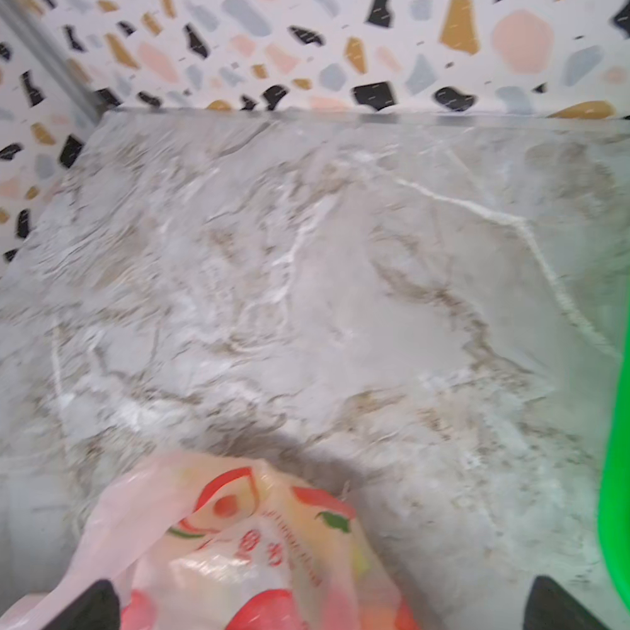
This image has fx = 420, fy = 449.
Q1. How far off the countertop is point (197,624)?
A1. 13.2 cm

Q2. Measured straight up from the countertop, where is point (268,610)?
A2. 12.0 cm

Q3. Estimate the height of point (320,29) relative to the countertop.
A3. 8.2 cm

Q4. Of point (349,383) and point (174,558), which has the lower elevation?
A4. Point (349,383)

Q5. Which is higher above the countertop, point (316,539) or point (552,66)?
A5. Point (316,539)

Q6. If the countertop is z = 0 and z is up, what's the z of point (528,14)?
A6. 8.1 cm

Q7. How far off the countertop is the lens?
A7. 36.6 cm

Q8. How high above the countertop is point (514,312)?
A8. 0.0 cm

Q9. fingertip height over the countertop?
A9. 26.3 cm

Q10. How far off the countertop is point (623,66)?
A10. 3.2 cm

